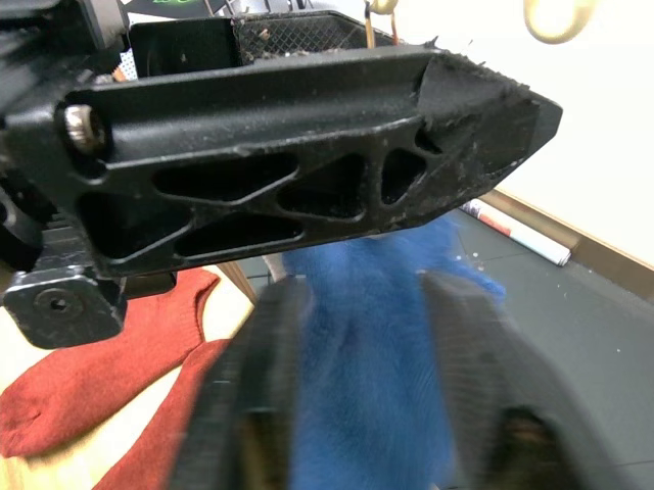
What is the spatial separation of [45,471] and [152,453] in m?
0.084

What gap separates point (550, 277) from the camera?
0.981 m

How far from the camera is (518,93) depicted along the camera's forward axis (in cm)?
6.9

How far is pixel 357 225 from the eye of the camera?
0.234 feet

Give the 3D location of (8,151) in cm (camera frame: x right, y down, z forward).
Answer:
(-4.6, -1.3, 5.6)

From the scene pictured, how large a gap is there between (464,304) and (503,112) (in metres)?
0.035

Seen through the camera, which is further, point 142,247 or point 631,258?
point 631,258

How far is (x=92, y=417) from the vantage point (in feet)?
0.931

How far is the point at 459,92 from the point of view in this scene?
0.065 m

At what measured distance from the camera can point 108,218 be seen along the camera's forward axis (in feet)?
0.214

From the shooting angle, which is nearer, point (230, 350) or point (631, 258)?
point (230, 350)

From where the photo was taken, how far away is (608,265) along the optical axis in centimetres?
94.7

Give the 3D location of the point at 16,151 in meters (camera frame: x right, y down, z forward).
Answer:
(-0.045, -0.013, 0.056)

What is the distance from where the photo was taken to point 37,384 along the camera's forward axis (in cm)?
30.2

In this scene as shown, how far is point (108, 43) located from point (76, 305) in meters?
0.052

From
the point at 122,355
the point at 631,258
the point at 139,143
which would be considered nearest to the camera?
the point at 139,143

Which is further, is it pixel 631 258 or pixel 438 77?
pixel 631 258

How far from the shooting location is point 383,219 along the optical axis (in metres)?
0.072

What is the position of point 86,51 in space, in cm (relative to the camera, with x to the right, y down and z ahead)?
(-4.4, -3.5, 7.1)

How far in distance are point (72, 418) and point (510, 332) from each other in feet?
1.056

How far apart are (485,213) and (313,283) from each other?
1.046m

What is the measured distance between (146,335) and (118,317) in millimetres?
275

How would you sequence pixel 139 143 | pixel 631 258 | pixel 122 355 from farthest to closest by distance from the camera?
1. pixel 631 258
2. pixel 122 355
3. pixel 139 143
